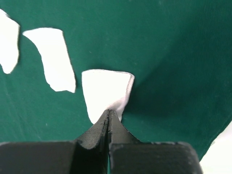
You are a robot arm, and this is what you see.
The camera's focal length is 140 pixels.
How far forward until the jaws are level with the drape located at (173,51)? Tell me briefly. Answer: 0.6 centimetres more.
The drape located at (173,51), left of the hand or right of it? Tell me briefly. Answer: Hmm, right.
